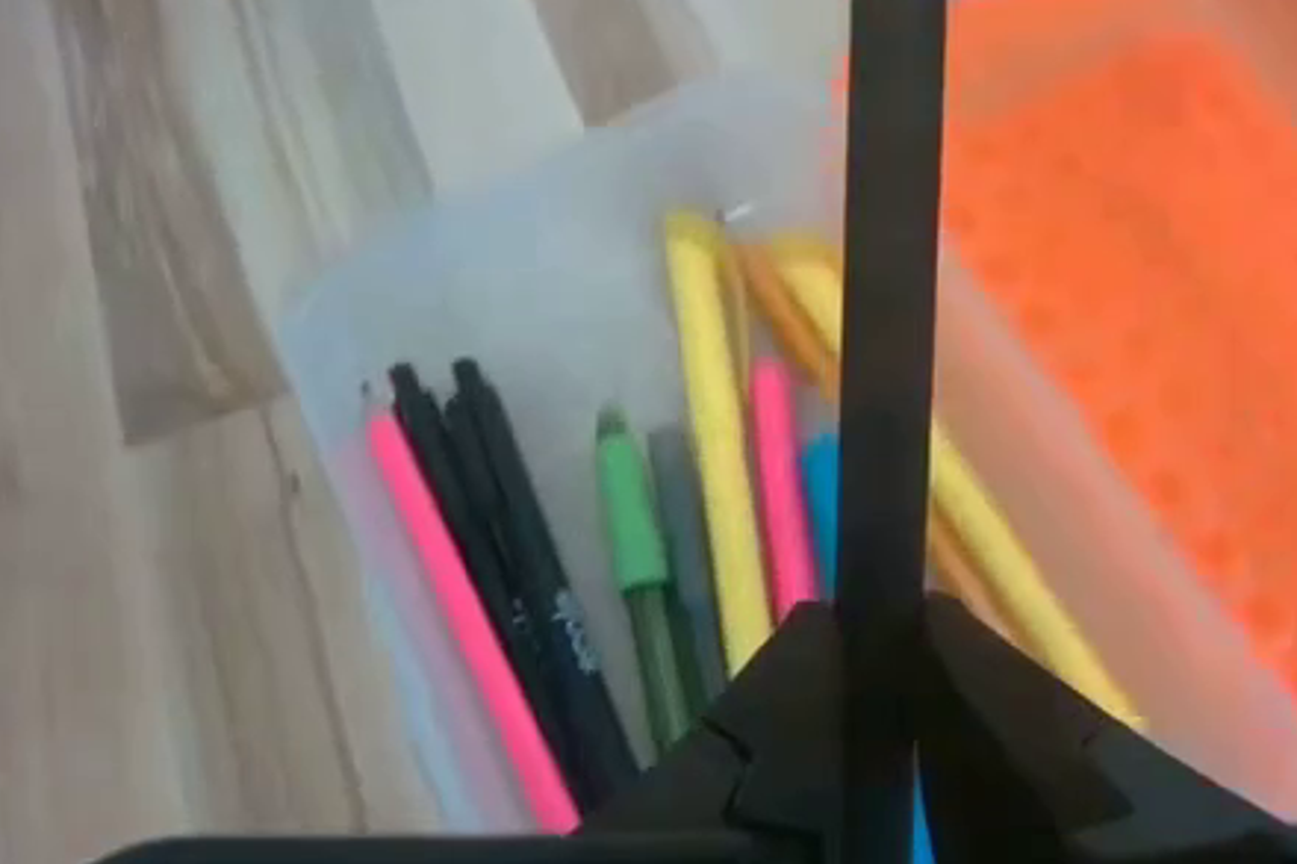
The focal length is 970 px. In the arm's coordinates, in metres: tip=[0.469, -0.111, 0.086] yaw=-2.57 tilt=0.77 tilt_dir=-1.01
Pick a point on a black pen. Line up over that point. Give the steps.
Black pen: pixel (894, 290)
Going straight down, the gripper lands at: (867, 639)
Error right in the picture: about 0.002 m
Error up in the picture: about 0.029 m
Picture right, in the arm's axes = (cos(yaw), sin(yaw)) = (cos(-2.57), sin(-2.57)) = (-0.841, -0.541)
Picture up, in the arm's axes = (-sin(yaw), cos(yaw)) = (0.541, -0.841)
Move = error right * picture right + error up * picture up = 0.002 * (-0.841, -0.541) + 0.029 * (0.541, -0.841) = (0.014, -0.025) m
Goal = tip + move = (0.469, -0.111) + (0.014, -0.025) = (0.483, -0.136) m
Distance to move = sqrt(0.014^2 + (-0.025)^2) = 0.029 m
Lined up before the move (within 0.02 m)? 0.029 >= 0.02, so no
